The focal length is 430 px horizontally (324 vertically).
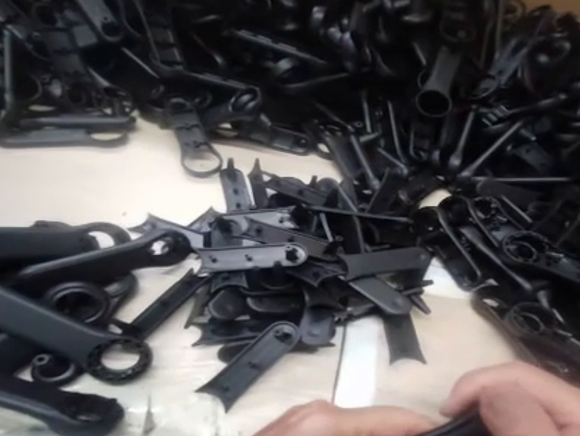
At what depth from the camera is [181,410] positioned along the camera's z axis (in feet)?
0.708

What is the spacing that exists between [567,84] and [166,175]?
1.316 ft

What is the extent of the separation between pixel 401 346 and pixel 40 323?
19.9 cm

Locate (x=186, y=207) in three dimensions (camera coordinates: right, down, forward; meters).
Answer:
(-0.076, -0.007, 0.350)

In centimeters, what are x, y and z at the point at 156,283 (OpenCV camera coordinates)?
(-8.6, 5.8, 28.8)

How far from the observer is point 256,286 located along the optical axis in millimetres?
262

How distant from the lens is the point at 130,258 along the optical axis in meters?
0.267

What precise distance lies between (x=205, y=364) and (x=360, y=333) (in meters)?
0.099

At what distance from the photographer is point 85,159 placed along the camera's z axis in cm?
39.1

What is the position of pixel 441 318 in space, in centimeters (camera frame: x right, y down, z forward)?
(10.6, 9.2, 28.0)

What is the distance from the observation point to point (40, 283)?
9.44 inches

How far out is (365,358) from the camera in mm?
248

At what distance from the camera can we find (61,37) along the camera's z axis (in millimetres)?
405

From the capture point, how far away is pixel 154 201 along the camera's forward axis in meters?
0.354

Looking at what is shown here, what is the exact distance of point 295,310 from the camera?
10.04 inches
